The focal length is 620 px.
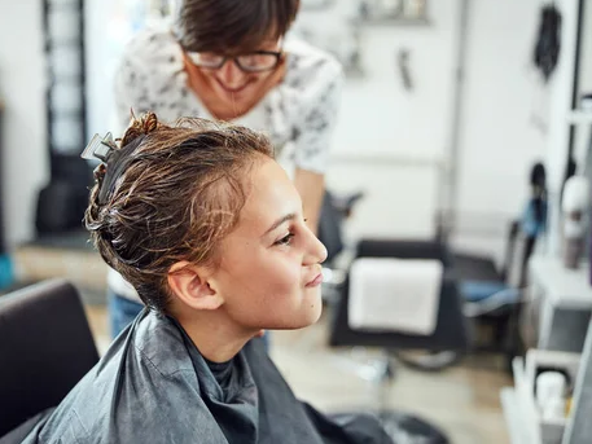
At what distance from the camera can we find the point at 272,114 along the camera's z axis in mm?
1175

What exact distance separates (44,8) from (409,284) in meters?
3.37

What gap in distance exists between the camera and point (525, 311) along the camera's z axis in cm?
305

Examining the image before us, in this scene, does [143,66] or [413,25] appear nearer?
[143,66]

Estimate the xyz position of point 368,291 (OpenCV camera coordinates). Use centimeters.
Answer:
(27, 26, 228)

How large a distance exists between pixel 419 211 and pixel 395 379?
4.95 ft

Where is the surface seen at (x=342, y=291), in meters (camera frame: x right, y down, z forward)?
(0.18, 0.27, 2.38)

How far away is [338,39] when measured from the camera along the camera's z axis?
3957mm

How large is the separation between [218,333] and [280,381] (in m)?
0.25

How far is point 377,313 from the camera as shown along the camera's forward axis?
2.26m

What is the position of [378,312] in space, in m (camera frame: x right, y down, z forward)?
(0.30, 0.33, 2.27)

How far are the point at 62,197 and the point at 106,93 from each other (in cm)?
80

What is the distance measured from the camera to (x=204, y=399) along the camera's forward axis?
0.83m

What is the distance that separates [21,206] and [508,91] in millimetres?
3433

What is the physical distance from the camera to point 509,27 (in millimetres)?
3814

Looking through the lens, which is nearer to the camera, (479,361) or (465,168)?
(479,361)

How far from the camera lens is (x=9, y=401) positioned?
0.94 metres

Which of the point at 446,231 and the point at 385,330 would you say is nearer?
the point at 385,330

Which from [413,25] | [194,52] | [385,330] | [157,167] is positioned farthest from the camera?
[413,25]

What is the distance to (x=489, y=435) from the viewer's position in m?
2.39

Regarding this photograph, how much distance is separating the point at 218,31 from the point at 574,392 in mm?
1083

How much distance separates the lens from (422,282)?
227 cm

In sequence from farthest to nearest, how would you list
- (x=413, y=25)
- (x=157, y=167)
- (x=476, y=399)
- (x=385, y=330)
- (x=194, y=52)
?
(x=413, y=25) > (x=476, y=399) > (x=385, y=330) > (x=194, y=52) > (x=157, y=167)
